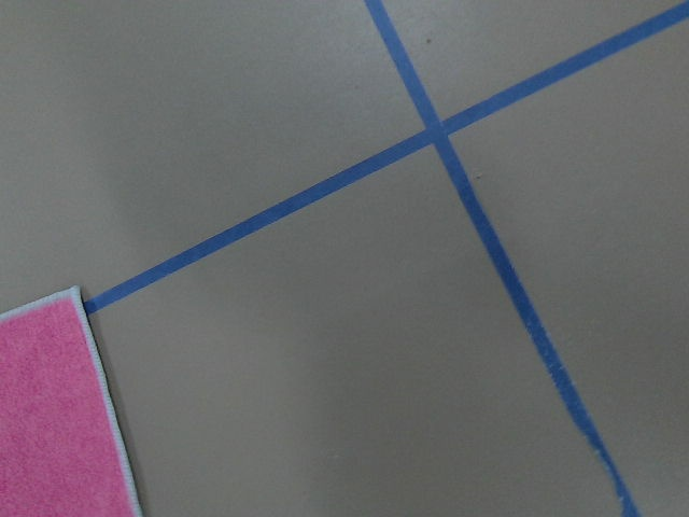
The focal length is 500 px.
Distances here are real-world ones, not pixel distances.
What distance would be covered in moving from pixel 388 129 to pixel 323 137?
0.044 m

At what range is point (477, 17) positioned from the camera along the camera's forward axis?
0.318 metres

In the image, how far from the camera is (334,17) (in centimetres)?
33.5

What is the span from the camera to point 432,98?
0.322 meters

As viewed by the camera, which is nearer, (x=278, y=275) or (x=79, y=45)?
(x=278, y=275)

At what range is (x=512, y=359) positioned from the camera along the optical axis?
12.16 inches

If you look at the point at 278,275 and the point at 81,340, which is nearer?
the point at 278,275

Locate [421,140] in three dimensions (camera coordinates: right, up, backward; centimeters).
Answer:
(5.0, 7.5, -32.3)

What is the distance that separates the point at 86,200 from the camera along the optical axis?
1.205ft

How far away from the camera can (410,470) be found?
1.046 ft

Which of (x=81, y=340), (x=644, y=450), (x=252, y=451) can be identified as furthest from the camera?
(x=81, y=340)

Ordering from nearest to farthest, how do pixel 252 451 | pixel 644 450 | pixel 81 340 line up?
1. pixel 644 450
2. pixel 252 451
3. pixel 81 340

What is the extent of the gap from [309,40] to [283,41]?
1.8 cm

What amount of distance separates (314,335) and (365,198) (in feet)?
0.319

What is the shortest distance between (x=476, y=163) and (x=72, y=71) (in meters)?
0.304

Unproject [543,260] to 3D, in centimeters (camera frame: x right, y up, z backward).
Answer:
(12.3, -0.2, -30.7)

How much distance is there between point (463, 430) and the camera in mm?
313

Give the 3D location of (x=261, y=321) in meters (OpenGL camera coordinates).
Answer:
(-0.057, -0.044, -0.340)

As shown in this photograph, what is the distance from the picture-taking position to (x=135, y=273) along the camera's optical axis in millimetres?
358

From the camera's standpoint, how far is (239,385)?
13.47 inches

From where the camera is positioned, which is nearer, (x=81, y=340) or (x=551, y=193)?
(x=551, y=193)

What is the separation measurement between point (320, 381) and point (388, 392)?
1.79 inches

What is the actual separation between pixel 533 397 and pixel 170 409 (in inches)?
9.62
